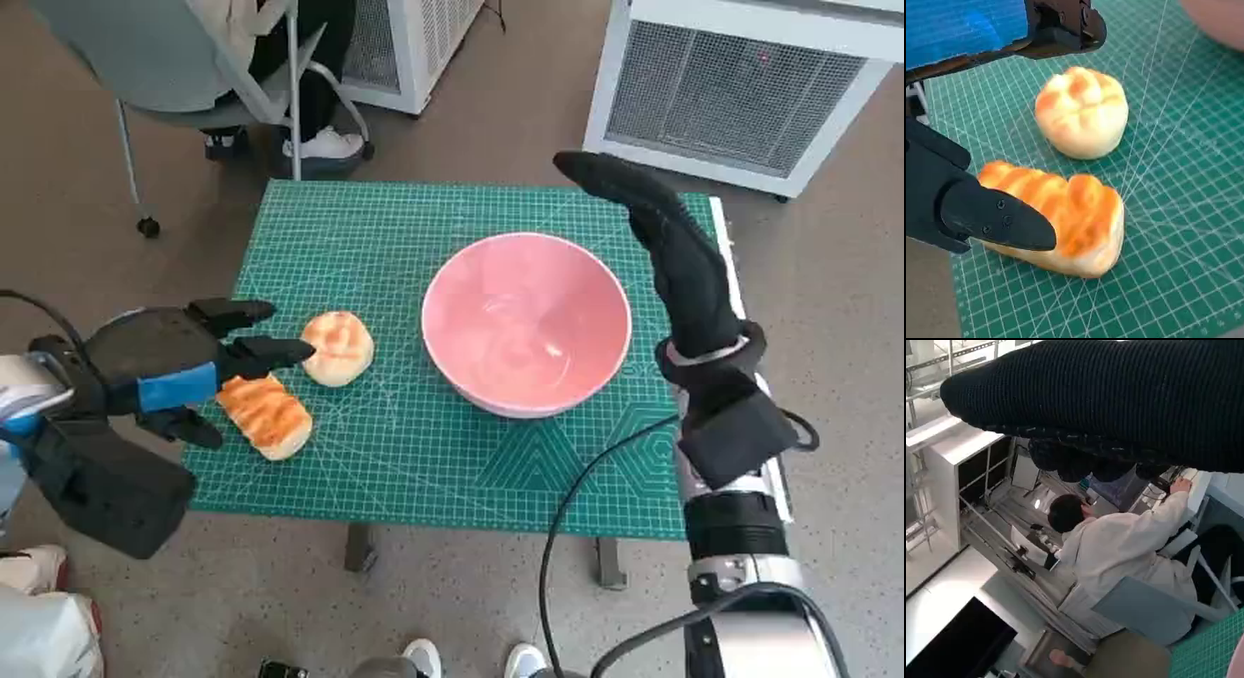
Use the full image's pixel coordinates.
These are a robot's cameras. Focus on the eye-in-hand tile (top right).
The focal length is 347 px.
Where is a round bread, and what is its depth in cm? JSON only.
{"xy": [1082, 112], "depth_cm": 25.5}
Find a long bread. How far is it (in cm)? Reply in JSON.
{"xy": [1059, 217], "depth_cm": 19.8}
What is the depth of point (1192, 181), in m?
0.232
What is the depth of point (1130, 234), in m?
0.223
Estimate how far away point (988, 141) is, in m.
0.316
